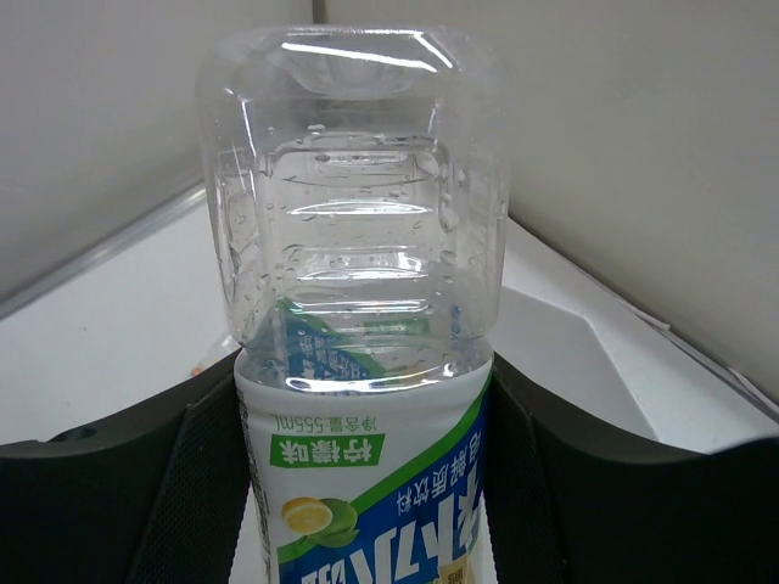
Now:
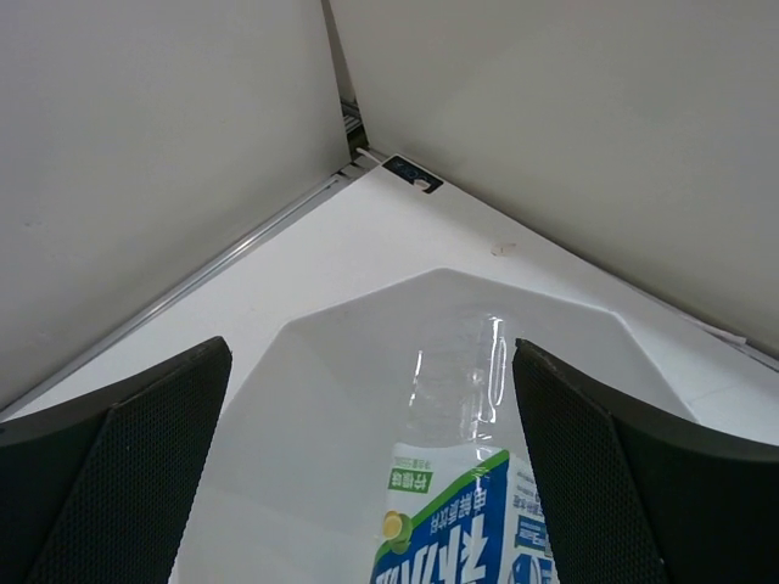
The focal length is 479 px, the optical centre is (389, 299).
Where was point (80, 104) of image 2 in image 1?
[36, 21]
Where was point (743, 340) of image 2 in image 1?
[667, 326]
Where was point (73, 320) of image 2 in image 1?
[18, 256]
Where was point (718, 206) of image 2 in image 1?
[667, 209]
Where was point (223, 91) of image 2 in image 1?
[196, 27]
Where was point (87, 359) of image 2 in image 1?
[34, 299]
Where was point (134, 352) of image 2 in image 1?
[89, 295]
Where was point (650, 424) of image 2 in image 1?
on the gripper
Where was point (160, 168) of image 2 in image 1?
[122, 102]
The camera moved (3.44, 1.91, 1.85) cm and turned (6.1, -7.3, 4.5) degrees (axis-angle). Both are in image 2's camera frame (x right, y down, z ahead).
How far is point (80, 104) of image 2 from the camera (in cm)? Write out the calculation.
In image 1: (36, 21)
Lens distortion: small
Corrected for the turn = (36, 21) rotated by (-6.1, 7.3, -4.5) degrees = (121, 126)
Shift in x = 121 − 80 = 41 px
Pixels from centre = 121 − 389 = -268 px
Depth = (focal length × move right − pixels from centre × move ahead) / shift = (479 × 3.44 − (-268) × 1.85) / 41 = (1647.76 − (-495.8)) / 41 = 2143.56 / 41 = 52.3 cm
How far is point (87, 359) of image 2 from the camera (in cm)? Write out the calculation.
In image 1: (34, 299)
Lens distortion: small
Corrected for the turn = (34, 299) rotated by (-6.1, 7.3, -4.5) degrees = (121, 372)
Shift in x = 121 − 87 = 34 px
Pixels from centre = 121 − 389 = -268 px
Depth = (focal length × move right − pixels from centre × move ahead) / shift = (479 × 3.44 − (-268) × 1.85) / 34 = (1647.76 − (-495.8)) / 34 = 2143.56 / 34 = 63.0 cm
